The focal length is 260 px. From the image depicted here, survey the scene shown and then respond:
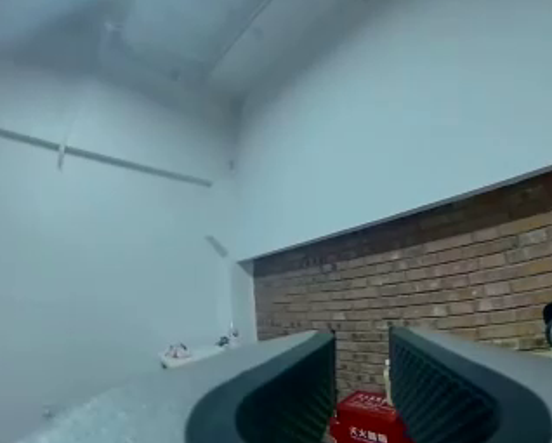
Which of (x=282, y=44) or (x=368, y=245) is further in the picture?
(x=282, y=44)

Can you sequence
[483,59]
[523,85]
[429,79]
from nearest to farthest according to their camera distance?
1. [523,85]
2. [483,59]
3. [429,79]

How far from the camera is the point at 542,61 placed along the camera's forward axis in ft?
1.81

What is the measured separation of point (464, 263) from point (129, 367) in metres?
2.15

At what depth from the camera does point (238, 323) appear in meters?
2.11

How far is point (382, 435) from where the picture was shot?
91.1 cm

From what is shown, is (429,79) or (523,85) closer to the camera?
(523,85)

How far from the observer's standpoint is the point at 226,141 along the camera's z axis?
8.405 feet

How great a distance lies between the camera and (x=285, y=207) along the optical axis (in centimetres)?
175.1

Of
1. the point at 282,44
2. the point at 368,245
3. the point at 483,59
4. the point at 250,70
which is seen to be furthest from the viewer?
the point at 250,70

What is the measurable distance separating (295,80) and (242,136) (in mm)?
803

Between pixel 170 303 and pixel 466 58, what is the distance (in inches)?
93.85

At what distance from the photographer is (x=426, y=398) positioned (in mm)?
65

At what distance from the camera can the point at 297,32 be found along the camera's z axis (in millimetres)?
1832

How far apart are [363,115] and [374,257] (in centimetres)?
77.8

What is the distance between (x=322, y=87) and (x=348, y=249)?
3.549ft

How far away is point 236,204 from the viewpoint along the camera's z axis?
7.710ft

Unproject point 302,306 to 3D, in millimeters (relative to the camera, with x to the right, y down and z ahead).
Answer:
(163, 567, 1713)

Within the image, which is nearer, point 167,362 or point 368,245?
point 368,245

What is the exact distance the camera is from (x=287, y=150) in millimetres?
1828

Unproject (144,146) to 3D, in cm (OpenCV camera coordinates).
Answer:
(-109.2, -58.6, 211.2)

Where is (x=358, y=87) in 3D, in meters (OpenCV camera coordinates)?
(0.443, -0.776, 1.342)

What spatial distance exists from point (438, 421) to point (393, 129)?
4.223 feet
